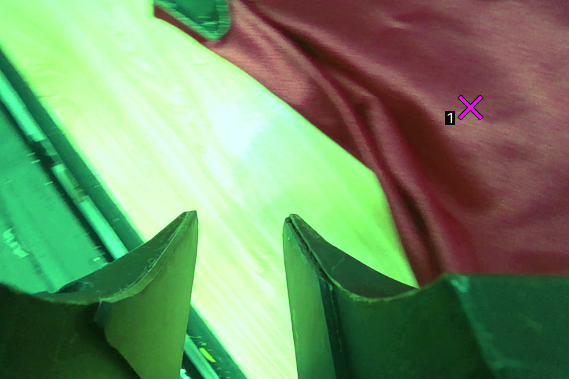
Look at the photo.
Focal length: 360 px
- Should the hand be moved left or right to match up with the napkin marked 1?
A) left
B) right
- B
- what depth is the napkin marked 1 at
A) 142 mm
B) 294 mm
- A
